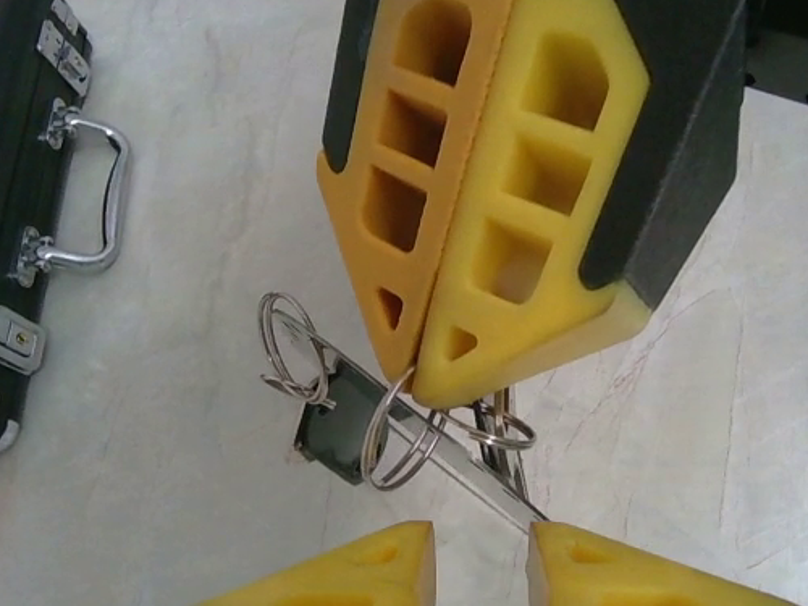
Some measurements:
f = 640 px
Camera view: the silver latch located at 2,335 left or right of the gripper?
left
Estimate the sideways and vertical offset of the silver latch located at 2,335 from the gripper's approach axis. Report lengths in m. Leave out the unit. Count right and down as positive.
-0.231, 0.070
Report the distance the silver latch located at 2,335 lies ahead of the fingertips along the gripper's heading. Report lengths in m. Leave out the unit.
0.204
